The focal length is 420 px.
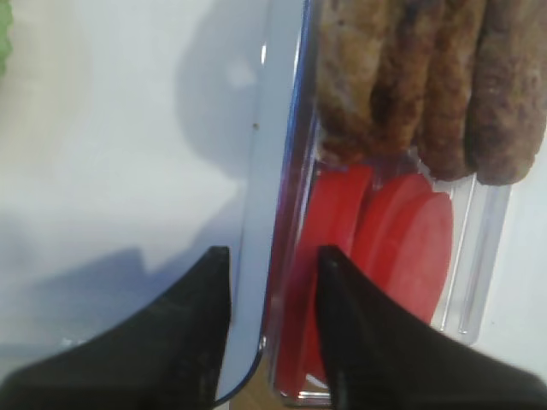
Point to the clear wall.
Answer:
[286,170]

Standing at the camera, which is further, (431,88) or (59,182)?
(59,182)

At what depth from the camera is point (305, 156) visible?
0.482ft

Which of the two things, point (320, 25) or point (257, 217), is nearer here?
point (320, 25)

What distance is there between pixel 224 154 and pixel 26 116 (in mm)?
77

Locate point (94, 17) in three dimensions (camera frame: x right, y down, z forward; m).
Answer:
(-0.070, -0.068, 0.163)

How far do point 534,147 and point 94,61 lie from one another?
0.192 metres

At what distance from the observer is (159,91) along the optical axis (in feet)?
0.563

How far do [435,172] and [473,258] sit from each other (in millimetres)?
80

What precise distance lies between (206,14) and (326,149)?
8.7cm

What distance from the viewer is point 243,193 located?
0.604 feet

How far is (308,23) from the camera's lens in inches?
6.24

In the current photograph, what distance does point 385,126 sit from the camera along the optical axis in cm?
12.5

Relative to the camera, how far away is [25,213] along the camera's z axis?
16.5 cm

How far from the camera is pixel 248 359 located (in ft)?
0.623

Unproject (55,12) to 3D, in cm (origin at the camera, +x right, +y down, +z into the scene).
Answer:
(-8.4, -6.8, 16.0)

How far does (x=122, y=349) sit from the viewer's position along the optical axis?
6.5 centimetres
